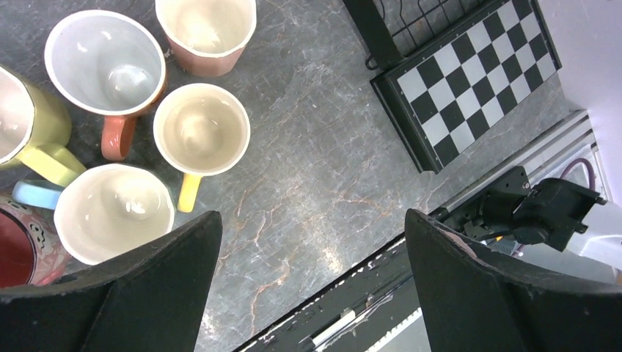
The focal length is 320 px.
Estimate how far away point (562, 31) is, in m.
0.57
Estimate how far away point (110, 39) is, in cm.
27.3
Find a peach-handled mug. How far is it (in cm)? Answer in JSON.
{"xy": [104, 58], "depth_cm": 29.9}
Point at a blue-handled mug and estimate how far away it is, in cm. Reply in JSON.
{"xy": [35, 192], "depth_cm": 23.8}
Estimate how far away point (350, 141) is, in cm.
43.9
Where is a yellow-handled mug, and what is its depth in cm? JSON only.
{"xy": [202, 124], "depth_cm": 36.8}
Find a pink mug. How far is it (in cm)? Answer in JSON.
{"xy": [35, 257], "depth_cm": 22.6}
